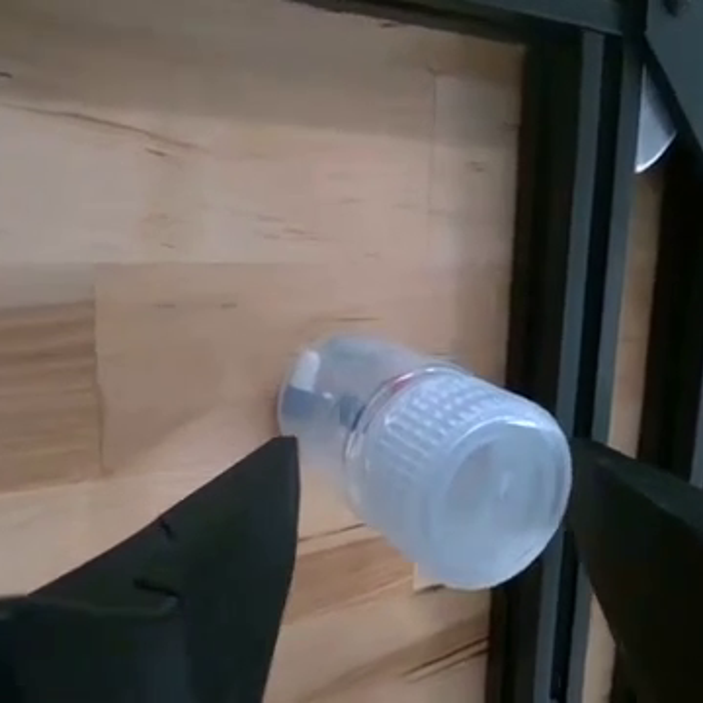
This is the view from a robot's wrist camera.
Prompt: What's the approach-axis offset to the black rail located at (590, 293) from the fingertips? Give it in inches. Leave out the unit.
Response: 2.2

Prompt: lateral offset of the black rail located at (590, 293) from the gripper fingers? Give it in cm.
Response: right 4.1

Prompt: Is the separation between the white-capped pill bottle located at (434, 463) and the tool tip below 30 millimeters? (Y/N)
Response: Y.

